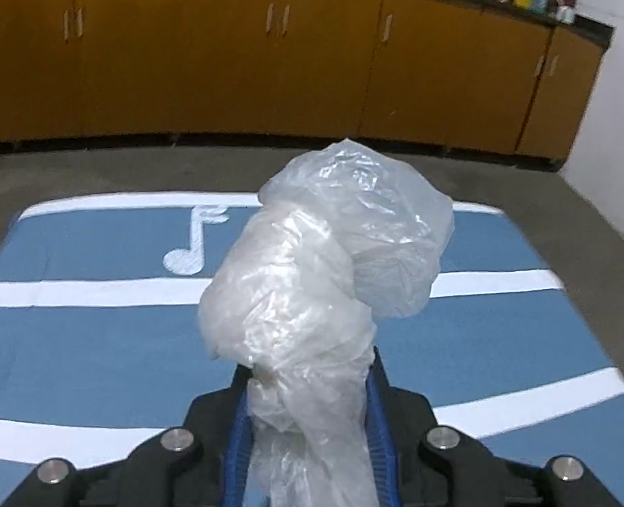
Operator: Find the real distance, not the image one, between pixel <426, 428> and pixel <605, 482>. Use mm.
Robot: Estimated: 248 millimetres.
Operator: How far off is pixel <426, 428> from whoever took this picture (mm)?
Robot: 81 millimetres, roughly.
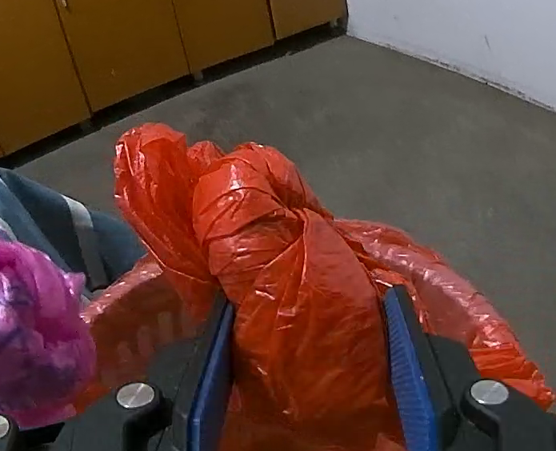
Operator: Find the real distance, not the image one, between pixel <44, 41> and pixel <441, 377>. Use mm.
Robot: Estimated: 1780 millimetres.
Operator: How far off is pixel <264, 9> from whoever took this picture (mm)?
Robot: 1833 millimetres, roughly.
